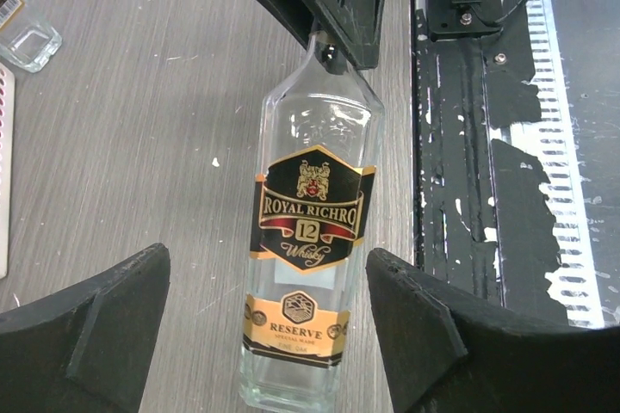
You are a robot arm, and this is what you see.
In the photo, the bottle at column 322, row 107 is found to the right of the gripper.
The forward distance from the fingertips along the tool axis to the bottle at column 322, row 107 is 83 millimetres.
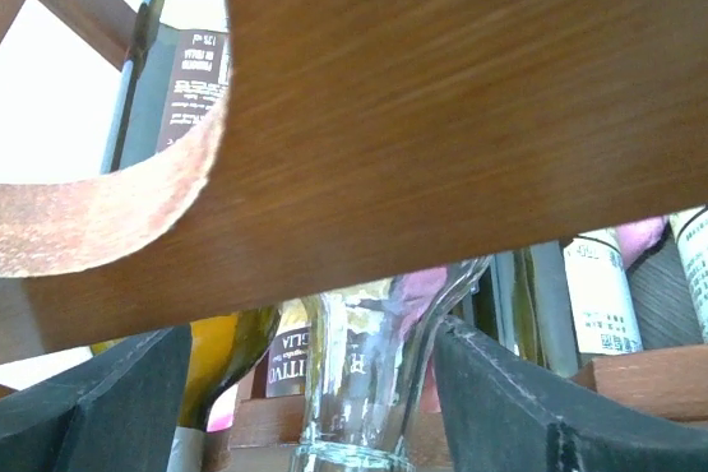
In the photo, the scalloped rail at column 493, row 103 is found to the right of the gripper.
